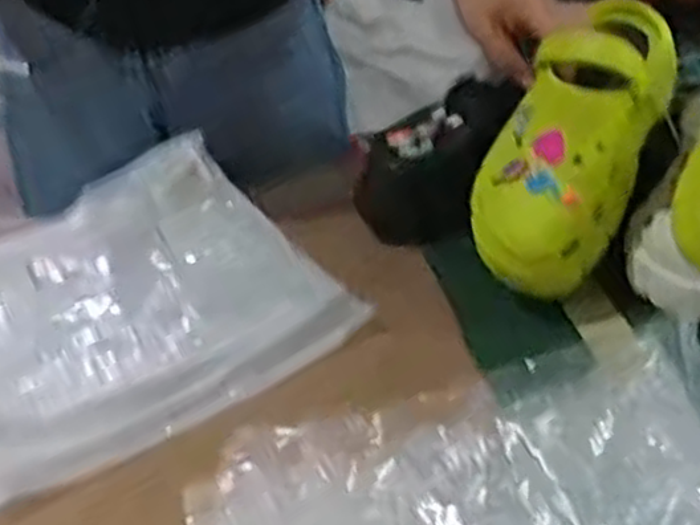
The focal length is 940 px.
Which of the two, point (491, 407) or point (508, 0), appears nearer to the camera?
point (491, 407)

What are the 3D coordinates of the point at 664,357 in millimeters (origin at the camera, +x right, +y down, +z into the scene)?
(218, 67, 628)

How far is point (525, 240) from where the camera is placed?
2.370 ft

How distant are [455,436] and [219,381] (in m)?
0.224

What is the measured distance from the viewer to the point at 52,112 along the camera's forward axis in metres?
1.066

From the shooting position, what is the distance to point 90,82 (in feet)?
3.444

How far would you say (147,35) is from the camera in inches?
40.55

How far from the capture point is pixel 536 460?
2.034 feet

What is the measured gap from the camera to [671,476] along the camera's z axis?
1.871ft

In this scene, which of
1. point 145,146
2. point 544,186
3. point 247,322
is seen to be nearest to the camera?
point 544,186

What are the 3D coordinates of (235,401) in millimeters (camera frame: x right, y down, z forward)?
(-84, 107, 767)

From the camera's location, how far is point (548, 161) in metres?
0.718

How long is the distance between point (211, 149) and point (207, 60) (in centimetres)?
9.9

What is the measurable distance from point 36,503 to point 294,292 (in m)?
0.258

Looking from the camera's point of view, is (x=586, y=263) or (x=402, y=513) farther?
(x=586, y=263)

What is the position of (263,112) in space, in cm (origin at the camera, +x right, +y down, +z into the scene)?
(-9.6, -17.6, 112.2)

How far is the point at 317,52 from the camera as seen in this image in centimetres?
111.3

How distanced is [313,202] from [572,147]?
1.476 feet

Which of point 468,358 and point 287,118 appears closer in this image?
point 468,358

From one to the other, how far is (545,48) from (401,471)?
0.337 m

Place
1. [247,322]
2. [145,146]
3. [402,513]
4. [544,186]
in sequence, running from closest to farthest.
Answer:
[402,513], [544,186], [247,322], [145,146]

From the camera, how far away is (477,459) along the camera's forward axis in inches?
24.90

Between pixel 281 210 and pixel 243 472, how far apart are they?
0.514 m
